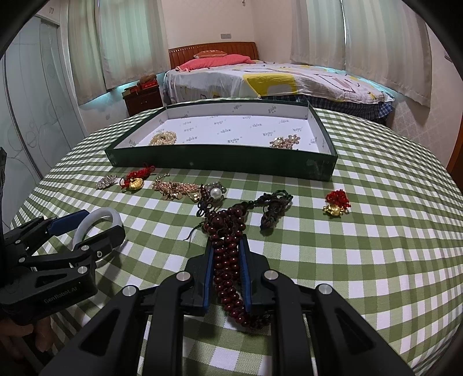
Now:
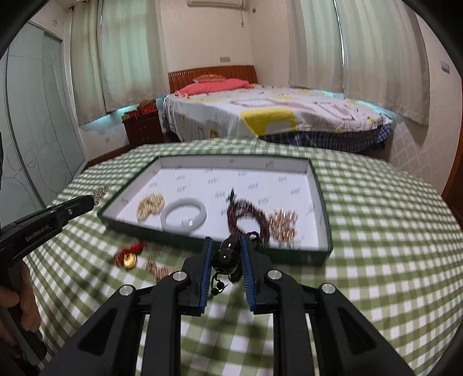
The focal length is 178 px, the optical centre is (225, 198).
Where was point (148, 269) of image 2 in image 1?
[155, 186]
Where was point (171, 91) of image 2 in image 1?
[172, 67]
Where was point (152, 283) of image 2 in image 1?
[158, 198]
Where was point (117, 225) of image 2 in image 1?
[125, 158]
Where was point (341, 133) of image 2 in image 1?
[342, 102]
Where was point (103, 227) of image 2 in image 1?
[110, 167]
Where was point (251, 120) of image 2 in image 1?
[253, 81]
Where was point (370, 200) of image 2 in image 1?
[369, 144]
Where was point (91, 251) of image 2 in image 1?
[95, 187]
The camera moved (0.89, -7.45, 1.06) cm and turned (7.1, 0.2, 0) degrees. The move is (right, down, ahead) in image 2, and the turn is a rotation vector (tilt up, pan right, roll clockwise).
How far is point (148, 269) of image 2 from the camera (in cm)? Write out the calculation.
In image 1: (155, 186)
Lens distortion: too large to triangulate
Estimated depth ≈ 18.9 cm
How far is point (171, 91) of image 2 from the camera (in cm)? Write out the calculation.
In image 1: (172, 67)
Lens distortion: too large to triangulate
Estimated depth ≈ 202.4 cm
